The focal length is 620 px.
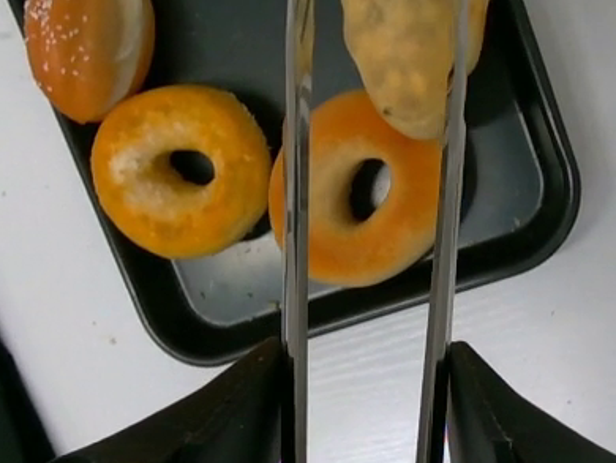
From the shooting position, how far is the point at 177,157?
0.345 m

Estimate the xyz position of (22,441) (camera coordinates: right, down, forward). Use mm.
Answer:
(-183, 136, 417)

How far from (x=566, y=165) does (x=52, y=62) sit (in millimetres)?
238

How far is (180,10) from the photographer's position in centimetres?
33.9

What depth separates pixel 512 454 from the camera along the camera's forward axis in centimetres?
7.5

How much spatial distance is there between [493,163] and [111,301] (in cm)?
24.1

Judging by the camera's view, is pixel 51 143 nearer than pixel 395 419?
No

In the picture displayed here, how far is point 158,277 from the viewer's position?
0.361 meters

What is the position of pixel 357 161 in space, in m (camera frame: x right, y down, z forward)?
(0.022, -0.030, 0.276)

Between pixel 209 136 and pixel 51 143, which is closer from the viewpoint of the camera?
pixel 209 136

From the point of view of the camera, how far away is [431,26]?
0.235 m

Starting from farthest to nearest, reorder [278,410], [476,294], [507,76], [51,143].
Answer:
[51,143]
[476,294]
[507,76]
[278,410]

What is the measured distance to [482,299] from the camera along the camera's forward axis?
298 mm

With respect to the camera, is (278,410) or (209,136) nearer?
(278,410)

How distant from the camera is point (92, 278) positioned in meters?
0.392

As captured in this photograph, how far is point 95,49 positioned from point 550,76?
0.693ft

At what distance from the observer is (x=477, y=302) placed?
300mm

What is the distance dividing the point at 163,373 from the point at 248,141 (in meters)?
0.163

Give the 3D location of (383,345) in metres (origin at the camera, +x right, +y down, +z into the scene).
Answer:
(0.040, 0.060, 0.323)

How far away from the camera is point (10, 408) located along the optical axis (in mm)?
417

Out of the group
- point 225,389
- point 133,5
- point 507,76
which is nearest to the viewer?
point 225,389

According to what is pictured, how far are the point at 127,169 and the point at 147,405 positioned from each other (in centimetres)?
15.3

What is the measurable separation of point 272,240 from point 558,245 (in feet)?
0.492
